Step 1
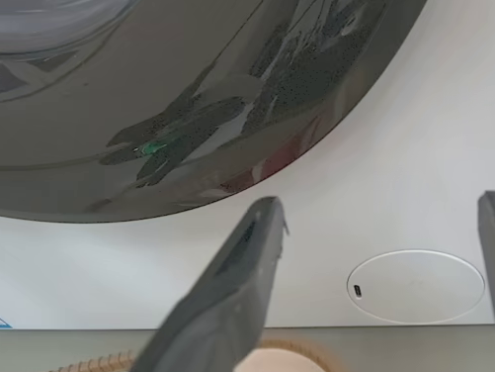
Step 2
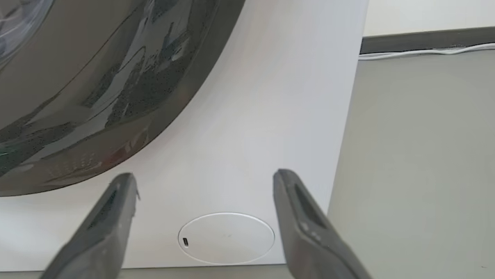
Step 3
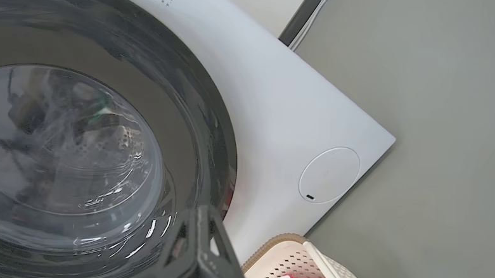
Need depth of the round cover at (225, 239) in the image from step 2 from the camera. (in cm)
39.1 centimeters
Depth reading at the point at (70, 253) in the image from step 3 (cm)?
44.9 centimeters
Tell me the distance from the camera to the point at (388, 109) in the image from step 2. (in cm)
65.9 centimeters
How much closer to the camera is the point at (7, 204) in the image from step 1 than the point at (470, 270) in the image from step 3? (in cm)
10.2 centimeters
